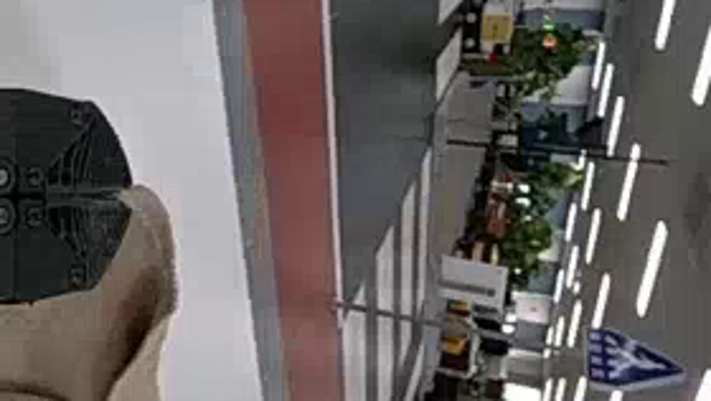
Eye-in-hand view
Input: How far does the blue triangular sign extend at its longest?
Output: I'd put the blue triangular sign at 0.46 m.
Input: What's the distance to the blue triangular sign from the camera position?
Output: It's about 2.94 m away.
